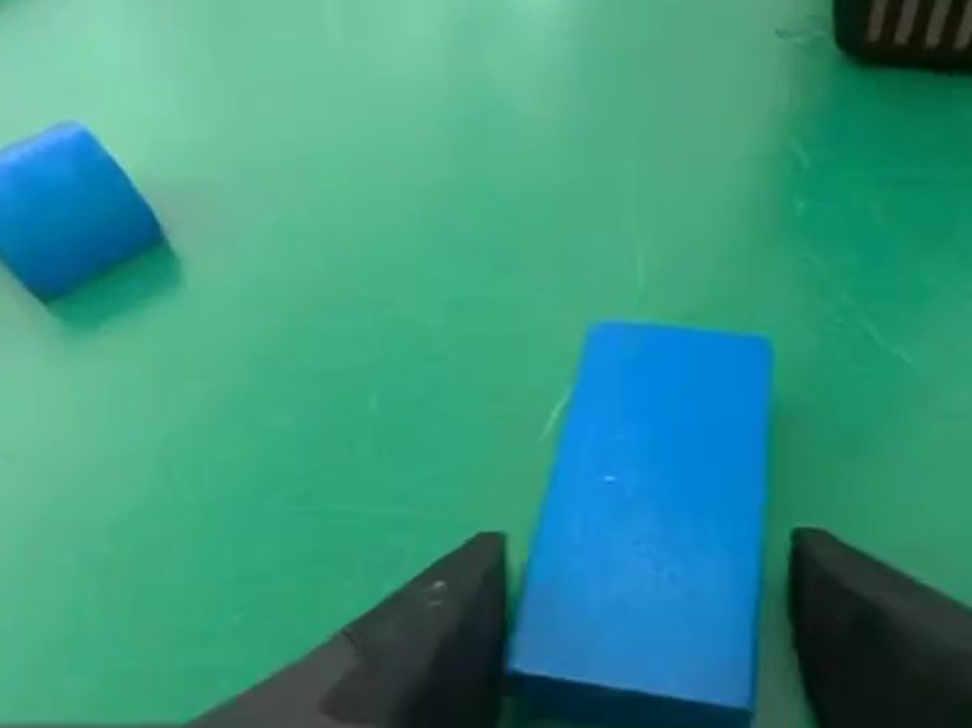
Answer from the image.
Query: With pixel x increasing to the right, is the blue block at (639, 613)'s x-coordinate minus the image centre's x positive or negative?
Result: positive
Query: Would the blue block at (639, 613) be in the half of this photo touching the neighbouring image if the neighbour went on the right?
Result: yes
